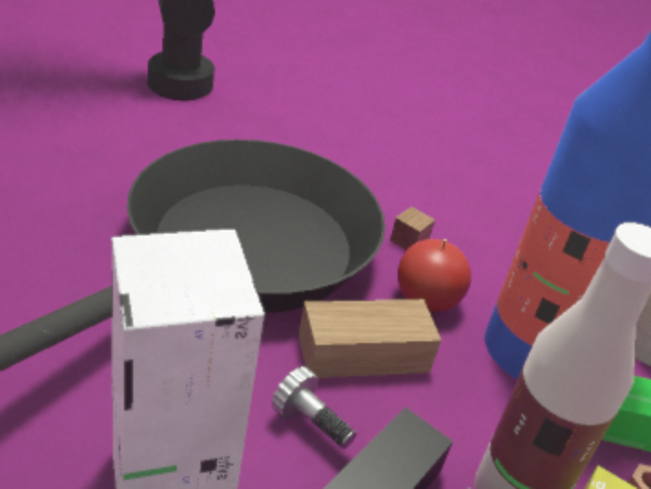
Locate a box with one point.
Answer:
[181, 380]

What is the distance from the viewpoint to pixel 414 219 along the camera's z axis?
28.99 inches

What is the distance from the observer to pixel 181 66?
898 mm

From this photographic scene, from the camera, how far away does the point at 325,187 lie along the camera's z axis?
76.9 cm

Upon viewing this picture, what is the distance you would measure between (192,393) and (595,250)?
31.1 cm

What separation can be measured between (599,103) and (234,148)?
1.293 feet

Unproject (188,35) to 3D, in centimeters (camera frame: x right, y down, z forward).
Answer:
(-16.4, -25.0, 86.4)

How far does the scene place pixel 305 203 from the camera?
0.773 m

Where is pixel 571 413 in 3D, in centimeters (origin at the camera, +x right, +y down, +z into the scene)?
(14.5, 9.9, 44.1)

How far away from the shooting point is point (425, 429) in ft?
1.726

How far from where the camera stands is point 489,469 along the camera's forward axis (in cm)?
51.2

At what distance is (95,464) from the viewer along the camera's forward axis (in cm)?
50.3

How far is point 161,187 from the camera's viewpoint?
2.360ft
